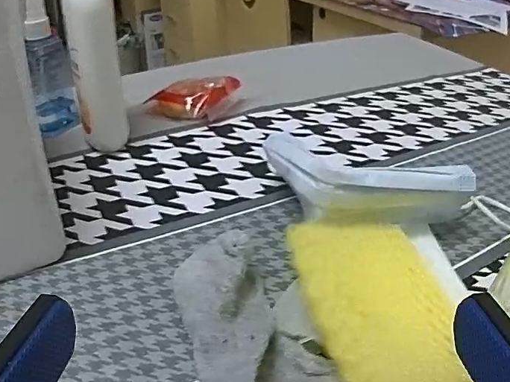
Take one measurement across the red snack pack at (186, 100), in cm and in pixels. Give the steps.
True size ≈ 7.7 cm
Edges: (149, 105), (231, 95)
Size in pixels = √((231 − 149)² + (105 − 95)²) = 83 px
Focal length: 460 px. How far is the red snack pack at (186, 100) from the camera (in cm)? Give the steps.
Depth = focal length × true size / size in pixels = 460 × 7.7 / 83 = 42.7 cm
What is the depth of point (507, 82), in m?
0.498
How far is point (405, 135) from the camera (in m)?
0.376
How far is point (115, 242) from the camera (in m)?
0.262
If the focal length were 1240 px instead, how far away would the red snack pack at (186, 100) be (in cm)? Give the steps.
Depth = focal length × true size / size in pixels = 1240 × 7.7 / 83 = 115.0 cm
